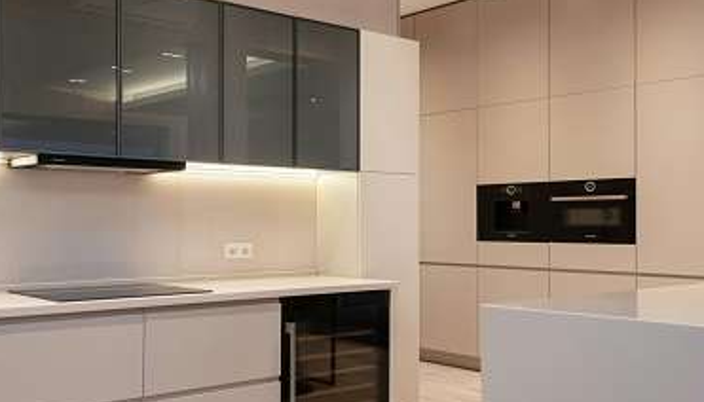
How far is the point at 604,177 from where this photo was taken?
5268 mm

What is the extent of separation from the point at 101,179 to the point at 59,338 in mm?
961

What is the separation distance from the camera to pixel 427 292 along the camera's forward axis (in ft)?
21.0

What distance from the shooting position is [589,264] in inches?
208

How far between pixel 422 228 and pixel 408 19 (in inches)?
69.6

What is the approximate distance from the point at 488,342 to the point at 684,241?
118 inches

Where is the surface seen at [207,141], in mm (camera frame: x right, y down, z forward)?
(-657, -271, 3655)

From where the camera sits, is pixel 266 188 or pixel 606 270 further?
pixel 606 270

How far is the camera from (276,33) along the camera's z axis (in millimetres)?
3916

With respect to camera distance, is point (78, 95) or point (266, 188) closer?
point (78, 95)

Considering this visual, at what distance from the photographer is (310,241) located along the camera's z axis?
449cm

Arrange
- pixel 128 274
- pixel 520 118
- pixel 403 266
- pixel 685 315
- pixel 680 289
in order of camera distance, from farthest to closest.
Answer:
pixel 520 118
pixel 403 266
pixel 128 274
pixel 680 289
pixel 685 315

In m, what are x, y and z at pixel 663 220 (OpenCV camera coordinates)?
(1.92, 0.12, 4.94)

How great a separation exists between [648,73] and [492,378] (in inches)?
135

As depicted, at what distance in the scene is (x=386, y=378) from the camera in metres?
3.99

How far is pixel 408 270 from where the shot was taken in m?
4.50

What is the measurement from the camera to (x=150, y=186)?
3.82 m

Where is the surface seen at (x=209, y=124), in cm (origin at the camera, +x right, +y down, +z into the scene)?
(-65, -35, 366)

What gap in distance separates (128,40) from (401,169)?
1695 millimetres

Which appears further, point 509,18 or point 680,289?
point 509,18

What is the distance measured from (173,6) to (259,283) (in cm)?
133

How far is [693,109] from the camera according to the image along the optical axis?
4.84 m

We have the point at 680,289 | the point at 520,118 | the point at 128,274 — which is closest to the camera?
the point at 680,289
